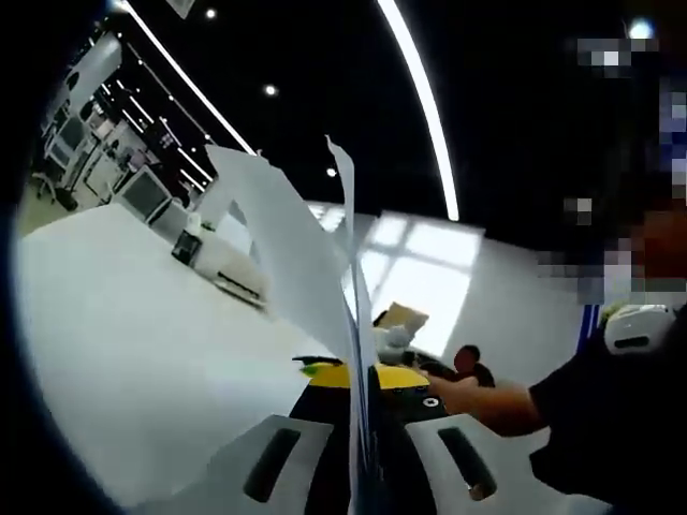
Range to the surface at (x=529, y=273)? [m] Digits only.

2.281

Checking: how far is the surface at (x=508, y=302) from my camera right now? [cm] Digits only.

225.4

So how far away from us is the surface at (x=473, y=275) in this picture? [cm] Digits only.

260.7

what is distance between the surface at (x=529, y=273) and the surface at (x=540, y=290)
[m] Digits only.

0.271

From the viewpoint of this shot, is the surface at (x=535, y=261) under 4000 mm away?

Yes.

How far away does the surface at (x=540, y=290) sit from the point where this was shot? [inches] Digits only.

83.2

